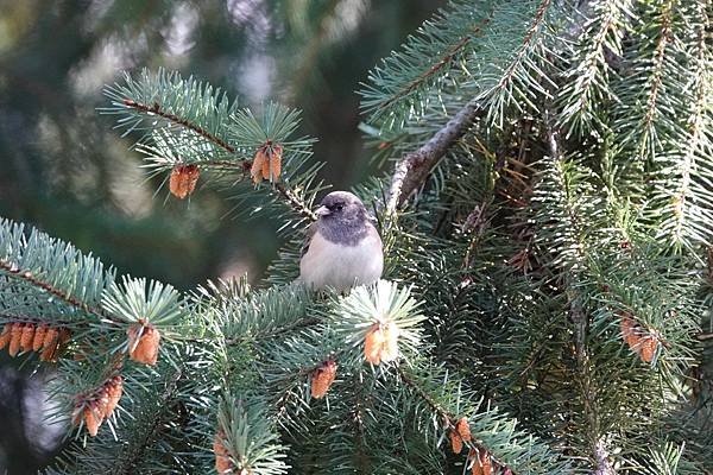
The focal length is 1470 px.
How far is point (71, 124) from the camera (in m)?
1.626
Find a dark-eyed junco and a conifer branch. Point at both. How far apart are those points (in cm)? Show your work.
Dark-eyed junco: pixel (341, 246), depth ≈ 134.8 cm
Conifer branch: pixel (180, 122), depth ≈ 119.2 cm
Difference across the image ≈ 16.4 cm
Depth difference = 134.8 − 119.2 = 15.6 cm
Total distance = √(difference across the image² + depth difference²) = √(16.4² + 15.6²) = 22.6 cm
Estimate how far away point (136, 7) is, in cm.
160.7
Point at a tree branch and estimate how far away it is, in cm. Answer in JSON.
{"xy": [226, 146], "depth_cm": 121.2}
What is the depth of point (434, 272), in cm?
126.2
